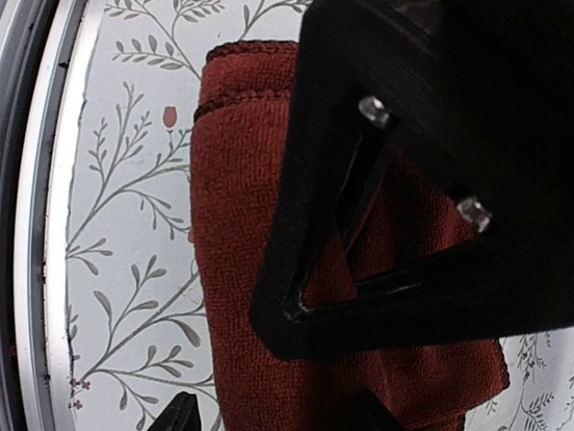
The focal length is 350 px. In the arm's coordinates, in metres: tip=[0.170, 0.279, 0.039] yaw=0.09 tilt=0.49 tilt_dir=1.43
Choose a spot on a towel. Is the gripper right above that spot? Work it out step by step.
Towel: at (279, 404)
Where the gripper would land: (272, 407)
Offset right in the picture ≈ 0.000 m
Offset up in the picture ≈ 0.004 m
Picture right, in the arm's axes = (cos(yaw), sin(yaw)) = (cos(0.09), sin(0.09)) = (0.996, 0.090)
Picture up, in the arm's axes = (-sin(yaw), cos(yaw)) = (-0.090, 0.996)
Move = offset right · picture right + offset up · picture up = 0.000 · (0.996, 0.090) + 0.004 · (-0.090, 0.996) = (0.000, 0.004) m
Target = tip + move = (0.170, 0.279) + (0.000, 0.004) = (0.170, 0.283) m
Distance to move = √(0.000² + 0.004²) = 0.004 m
Lined up (within 0.02 m)? 0.004 < 0.02, so yes
